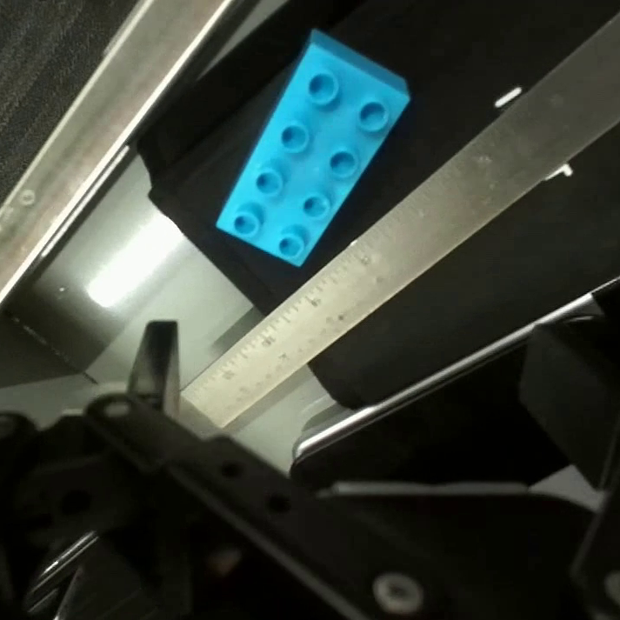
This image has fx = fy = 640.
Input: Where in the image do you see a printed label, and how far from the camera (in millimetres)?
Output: I can't answer that: there isn't a printed label in the photo.
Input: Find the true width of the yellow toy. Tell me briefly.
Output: I'd need a view that shows the yellow toy, and this one doesn't.
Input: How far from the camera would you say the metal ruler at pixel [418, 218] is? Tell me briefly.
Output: The distance between the lens and the metal ruler at pixel [418, 218] is 221 mm.
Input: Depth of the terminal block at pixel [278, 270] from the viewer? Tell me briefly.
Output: I can't spot any terminal block.
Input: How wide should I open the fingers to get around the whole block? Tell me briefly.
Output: Width-wise, the whole block comes in at 34 mm.
